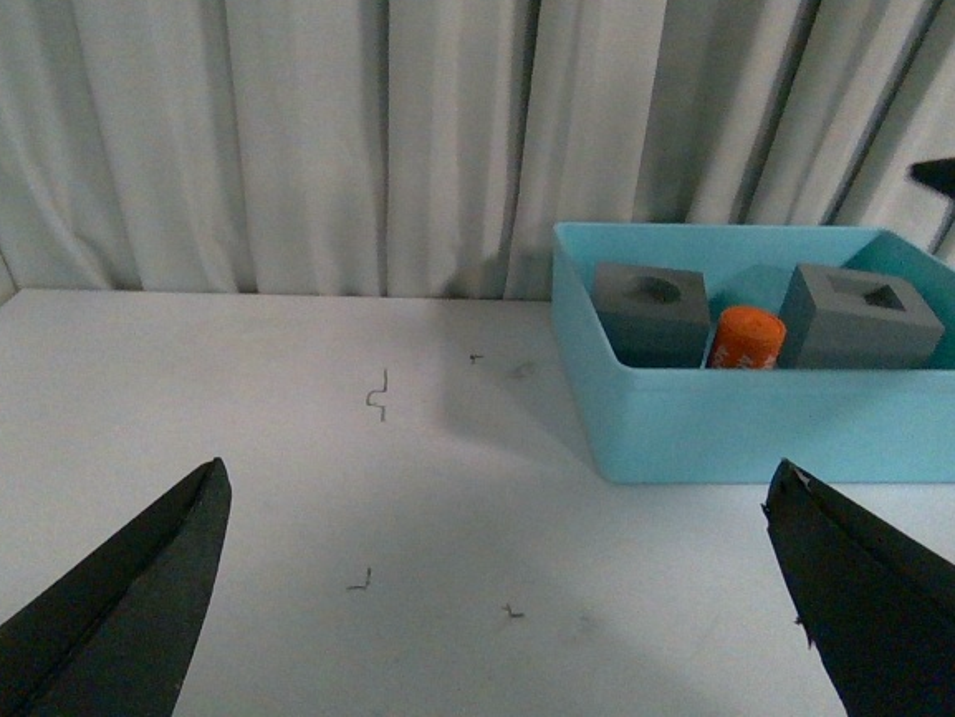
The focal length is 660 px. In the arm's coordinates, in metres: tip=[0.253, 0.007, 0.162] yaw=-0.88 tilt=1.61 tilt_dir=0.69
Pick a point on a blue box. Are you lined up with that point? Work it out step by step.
Blue box: pixel (662, 426)
Going straight down, the gripper lands: below the picture
Gap right in the picture ≈ 0.153 m
Gap up in the picture ≈ 0.268 m
Picture right, in the arm's axes = (cos(yaw), sin(yaw)) = (cos(-0.88), sin(-0.88)) = (0.637, -0.771)
Picture up, in the arm's axes = (-sin(yaw), cos(yaw)) = (0.771, 0.637)
Move = gap right × picture right + gap up × picture up = 0.153 × (0.637, -0.771) + 0.268 × (0.771, 0.637) = (0.304, 0.053) m
Target = tip + move = (0.253, 0.007) + (0.304, 0.053) = (0.557, 0.060) m
Distance to move = √(0.304² + 0.053²) = 0.309 m
Lined up (within 0.02 m)? 0.309 ≥ 0.02, so no
